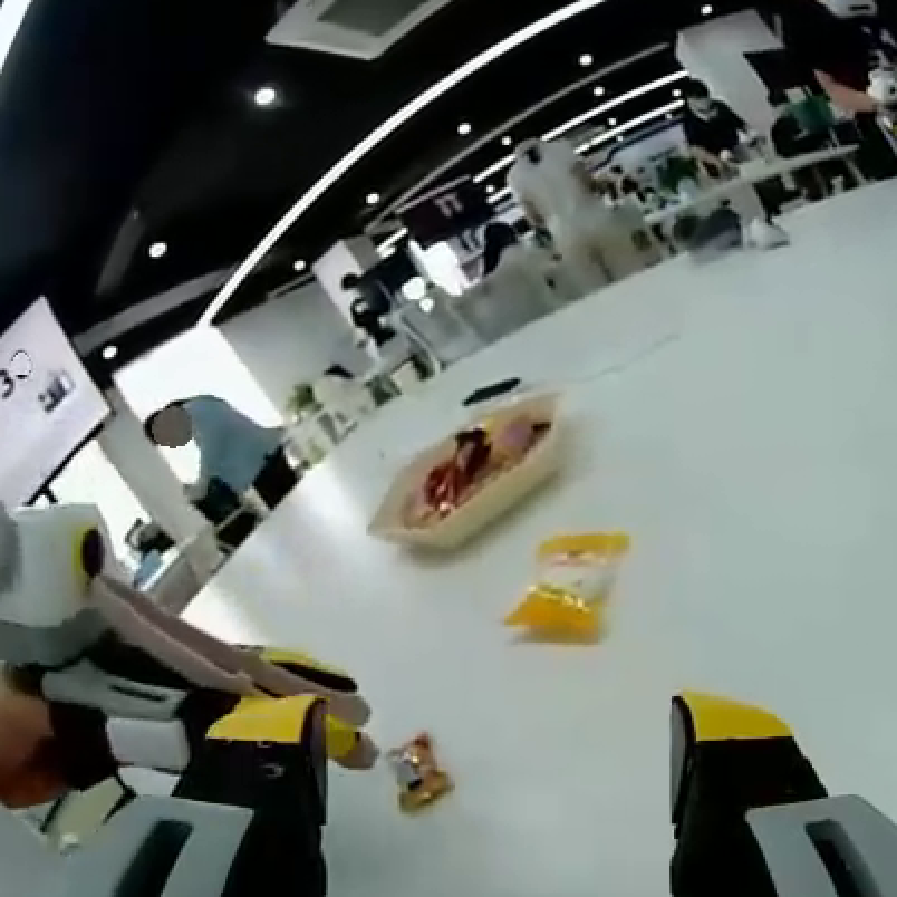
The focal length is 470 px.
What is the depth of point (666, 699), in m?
0.16
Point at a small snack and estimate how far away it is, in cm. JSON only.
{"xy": [425, 782], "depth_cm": 18.3}
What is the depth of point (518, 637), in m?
0.24
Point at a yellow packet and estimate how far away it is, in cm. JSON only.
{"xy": [563, 603], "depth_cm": 22.3}
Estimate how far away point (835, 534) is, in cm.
17.3
